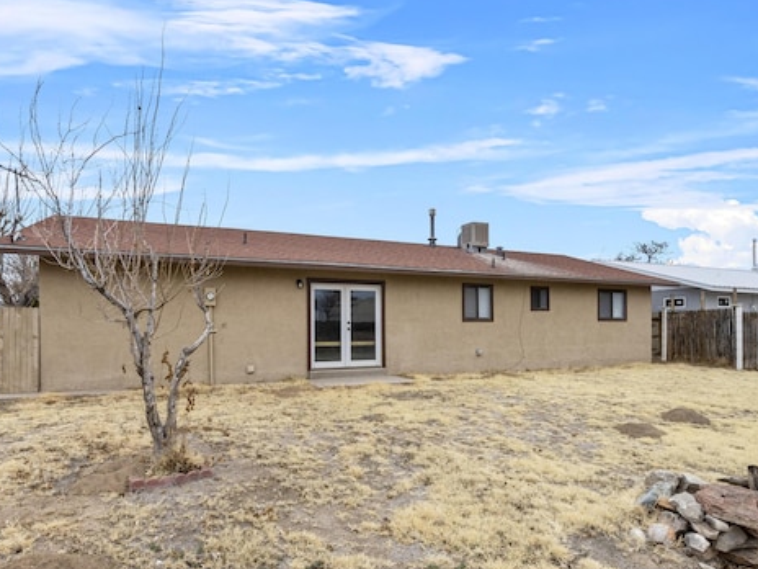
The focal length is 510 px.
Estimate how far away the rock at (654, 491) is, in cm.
371.5
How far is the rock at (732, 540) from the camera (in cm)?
313.3
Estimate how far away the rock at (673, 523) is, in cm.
341.0
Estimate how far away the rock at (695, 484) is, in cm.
370.3
